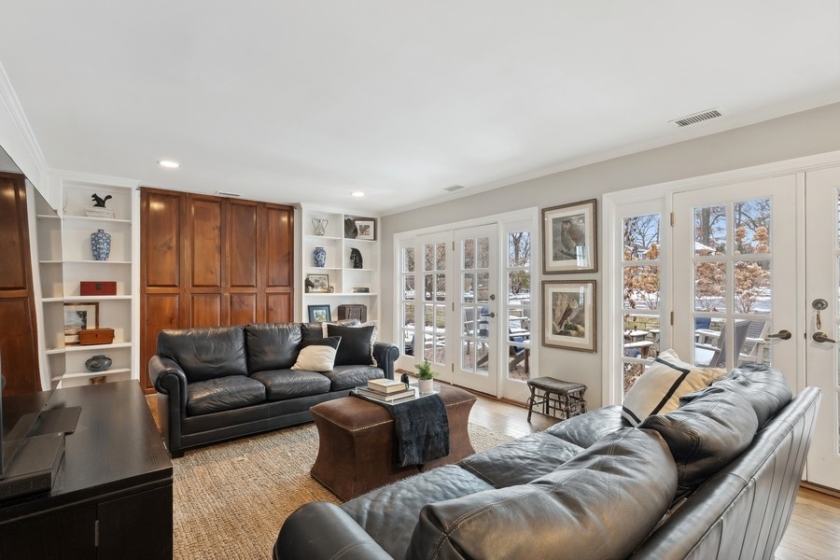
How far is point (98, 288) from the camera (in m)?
3.973
